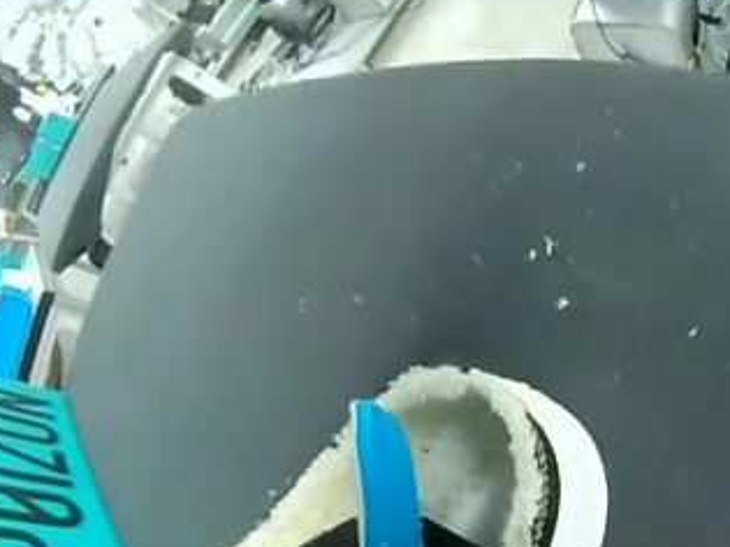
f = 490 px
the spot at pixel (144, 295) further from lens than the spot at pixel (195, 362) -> yes
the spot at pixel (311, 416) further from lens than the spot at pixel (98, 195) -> no
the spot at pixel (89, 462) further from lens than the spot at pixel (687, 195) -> yes
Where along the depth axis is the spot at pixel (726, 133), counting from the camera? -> 0.145 meters
